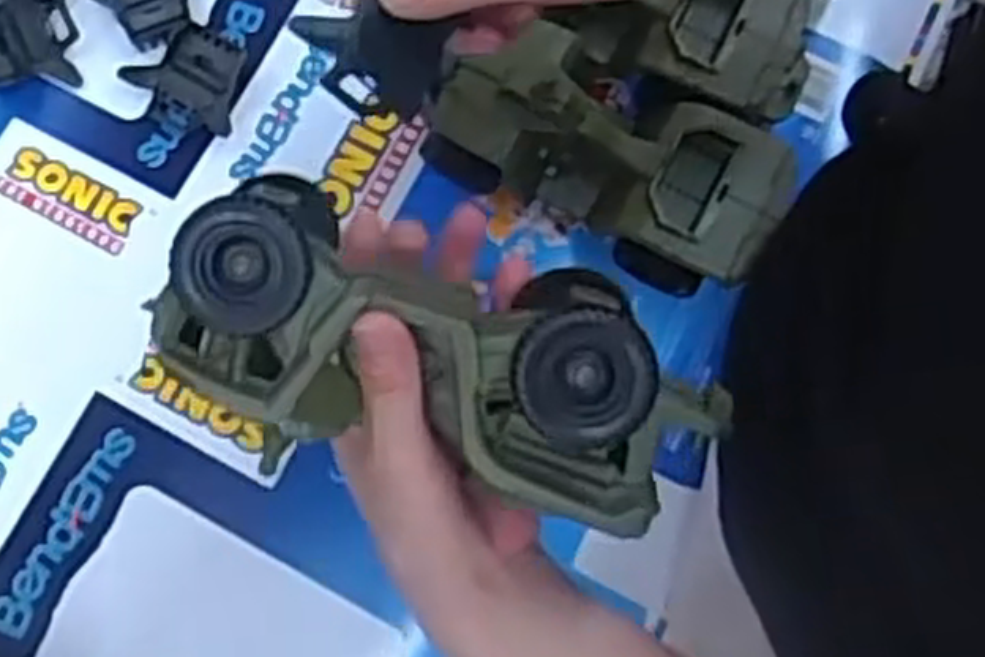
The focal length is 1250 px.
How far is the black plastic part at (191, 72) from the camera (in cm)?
67.5
